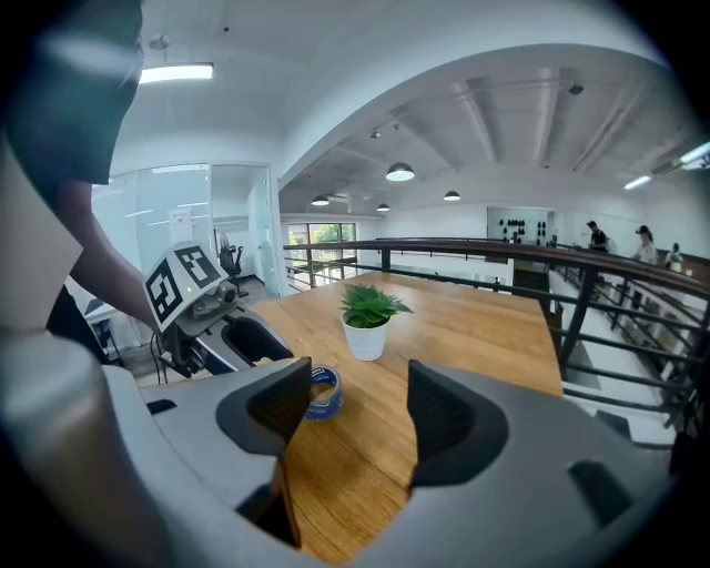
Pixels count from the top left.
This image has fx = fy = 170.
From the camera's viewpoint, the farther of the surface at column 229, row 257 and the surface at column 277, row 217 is the surface at column 229, row 257.
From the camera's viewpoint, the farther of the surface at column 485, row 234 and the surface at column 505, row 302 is the surface at column 485, row 234.
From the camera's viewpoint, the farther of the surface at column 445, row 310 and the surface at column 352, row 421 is the surface at column 445, row 310.
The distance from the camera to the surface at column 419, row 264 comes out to 633 centimetres.
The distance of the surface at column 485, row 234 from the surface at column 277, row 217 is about 634 centimetres.
